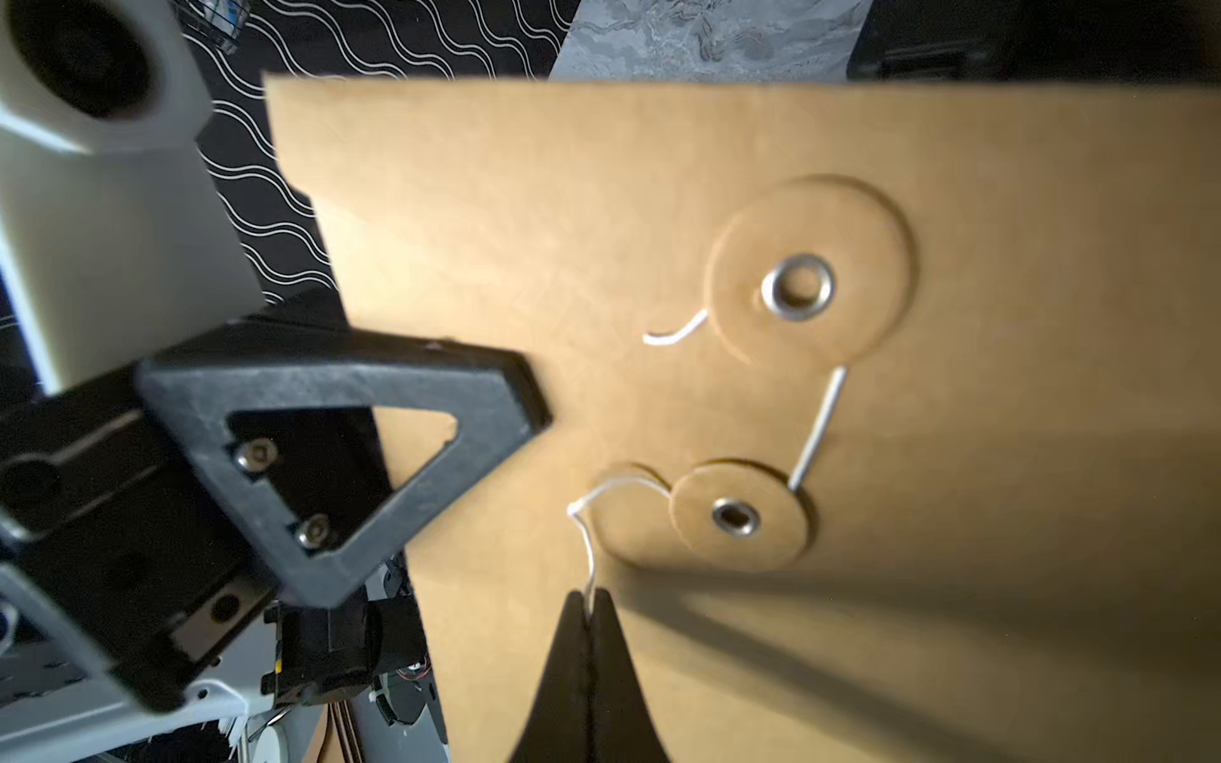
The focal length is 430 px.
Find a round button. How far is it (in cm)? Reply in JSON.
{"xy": [807, 279], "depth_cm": 5.7}
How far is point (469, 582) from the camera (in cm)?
11.2
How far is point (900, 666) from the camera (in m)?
0.08
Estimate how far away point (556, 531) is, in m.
0.10
